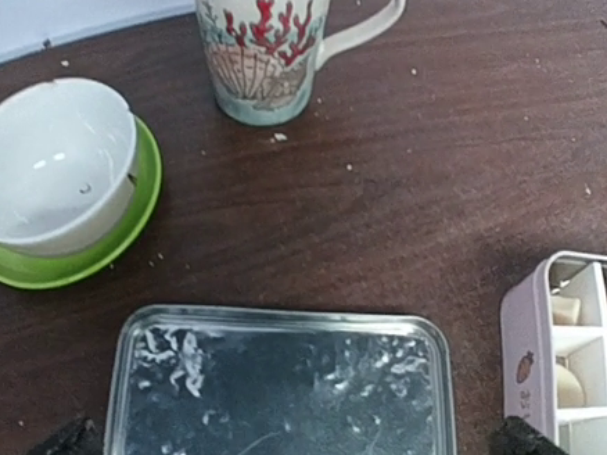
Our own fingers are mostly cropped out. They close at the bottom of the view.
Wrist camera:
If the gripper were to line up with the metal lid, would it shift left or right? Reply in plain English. Going by the photo, left.
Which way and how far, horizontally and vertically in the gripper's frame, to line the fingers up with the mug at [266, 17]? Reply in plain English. In the gripper frame, pointing the fingers straight at the mug at [266, 17] calls for a shift of 1.7 centimeters left and 8.2 centimeters up.
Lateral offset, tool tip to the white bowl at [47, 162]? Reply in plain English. Estimate: 17.0 centimeters left.
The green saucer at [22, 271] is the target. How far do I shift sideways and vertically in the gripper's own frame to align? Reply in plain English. It's 17.2 centimeters left and 5.6 centimeters down in the gripper's frame.
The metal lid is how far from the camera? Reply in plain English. It's about 23.7 centimeters away.
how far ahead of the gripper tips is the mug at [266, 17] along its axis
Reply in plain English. 20.7 centimeters in the pointing direction.
